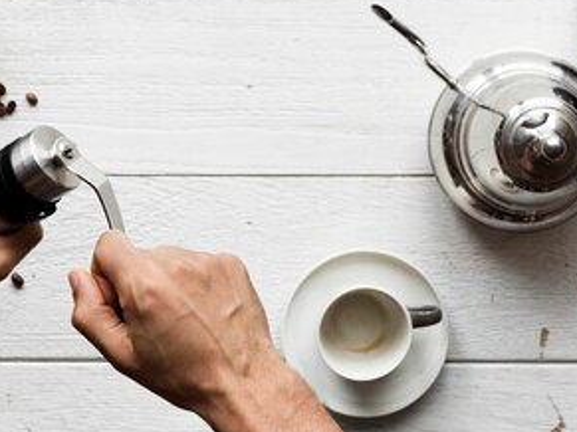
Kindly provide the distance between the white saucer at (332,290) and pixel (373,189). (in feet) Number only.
0.3

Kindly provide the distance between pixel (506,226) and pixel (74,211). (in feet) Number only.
1.2

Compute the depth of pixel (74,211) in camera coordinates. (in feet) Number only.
5.0

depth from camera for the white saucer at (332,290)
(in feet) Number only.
4.9

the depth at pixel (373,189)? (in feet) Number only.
5.0

